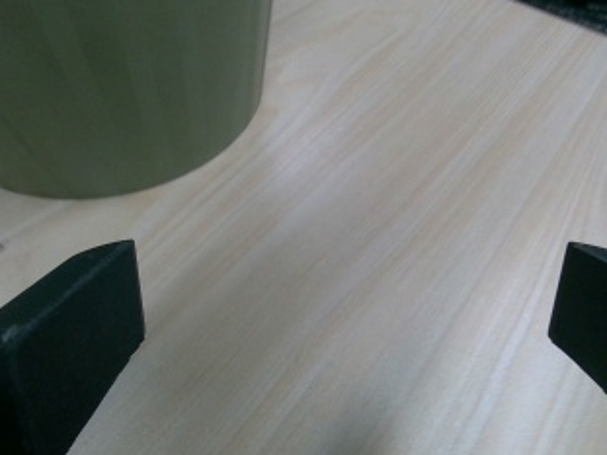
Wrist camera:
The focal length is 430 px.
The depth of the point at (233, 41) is 169 millimeters.
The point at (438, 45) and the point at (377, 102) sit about 74 millimeters from each other.
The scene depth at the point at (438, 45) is 273 millimeters.
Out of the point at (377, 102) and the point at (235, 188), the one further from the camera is the point at (377, 102).
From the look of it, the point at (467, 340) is 170 millimeters from the camera.
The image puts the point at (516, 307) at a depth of 179 millimeters.
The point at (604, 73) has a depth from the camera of 271 millimeters.
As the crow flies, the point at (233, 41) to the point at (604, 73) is 248 millimeters.
